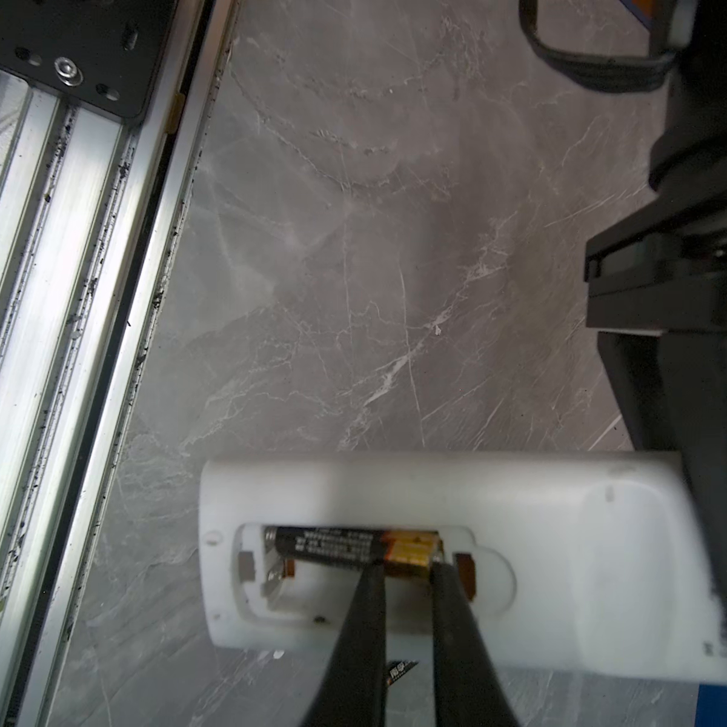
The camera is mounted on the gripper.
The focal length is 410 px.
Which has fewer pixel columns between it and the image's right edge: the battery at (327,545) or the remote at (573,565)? The remote
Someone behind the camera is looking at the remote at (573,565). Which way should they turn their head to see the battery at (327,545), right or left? Left
